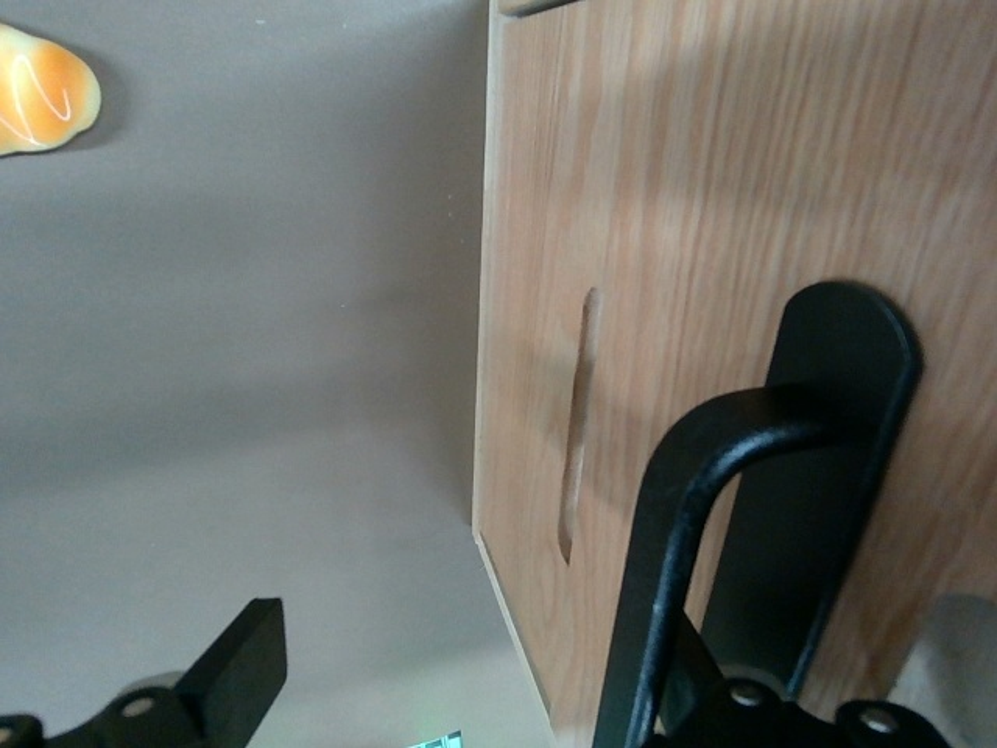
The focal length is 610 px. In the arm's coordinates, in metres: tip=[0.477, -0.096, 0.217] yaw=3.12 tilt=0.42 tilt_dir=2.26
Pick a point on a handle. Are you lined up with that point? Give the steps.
Handle: at (684, 497)
Where the gripper would land: (374, 310)
Gap right in the image ≈ 0.035 m
Gap up in the image ≈ 0.053 m (measured in the arm's xy plane; from this camera angle, the point appears below the landing spot)
Image right, in the arm's axes = (cos(yaw), sin(yaw)) = (cos(3.12), sin(3.12)) = (-1.000, 0.022)
Image up, in the arm's axes = (-sin(yaw), cos(yaw)) = (-0.022, -1.000)
Move = gap right × image right + gap up × image up = 0.035 × (-1.000, 0.022) + 0.053 × (-0.022, -1.000) = (-0.036, -0.052) m
Target = tip + move = (0.477, -0.096) + (-0.036, -0.052) = (0.441, -0.148) m
Length of the move = √((-0.036)² + (-0.052)²) = 0.063 m
Lined up (within 0.02 m)? 0.063 ≥ 0.02, so no
